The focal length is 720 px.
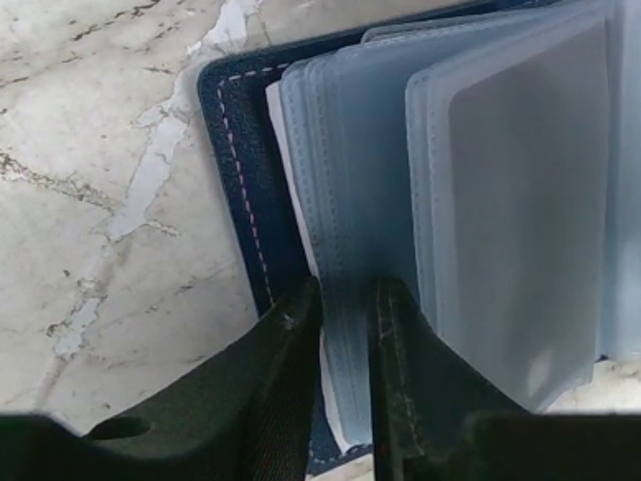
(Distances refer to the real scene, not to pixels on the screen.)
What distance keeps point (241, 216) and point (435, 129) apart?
42mm

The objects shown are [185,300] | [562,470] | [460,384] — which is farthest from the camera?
[185,300]

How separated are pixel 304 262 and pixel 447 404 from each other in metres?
0.07

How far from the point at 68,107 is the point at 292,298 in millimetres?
51

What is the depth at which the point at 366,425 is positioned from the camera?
17.0cm

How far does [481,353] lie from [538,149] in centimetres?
4.8

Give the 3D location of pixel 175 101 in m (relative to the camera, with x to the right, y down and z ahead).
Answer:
(-0.026, -0.025, 0.131)

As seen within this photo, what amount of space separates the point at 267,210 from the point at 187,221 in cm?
1.6

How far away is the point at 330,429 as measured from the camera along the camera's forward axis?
0.560 ft

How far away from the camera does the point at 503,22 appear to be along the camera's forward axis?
0.433 ft

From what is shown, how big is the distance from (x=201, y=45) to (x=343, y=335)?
0.07 metres

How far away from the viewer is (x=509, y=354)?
164 mm

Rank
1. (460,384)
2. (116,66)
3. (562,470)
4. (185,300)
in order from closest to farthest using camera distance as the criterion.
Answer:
(562,470) → (460,384) → (116,66) → (185,300)

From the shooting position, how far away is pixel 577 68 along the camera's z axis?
13.9cm

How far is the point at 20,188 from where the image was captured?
0.428 feet

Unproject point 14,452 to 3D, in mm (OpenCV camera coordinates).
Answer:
(-14, 10, 34)

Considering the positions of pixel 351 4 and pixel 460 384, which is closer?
pixel 460 384

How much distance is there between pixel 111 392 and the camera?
154mm

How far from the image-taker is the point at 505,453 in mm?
33

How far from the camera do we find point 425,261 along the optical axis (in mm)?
146

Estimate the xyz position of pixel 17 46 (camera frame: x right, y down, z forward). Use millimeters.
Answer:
(-50, -32, 120)

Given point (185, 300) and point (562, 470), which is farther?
point (185, 300)
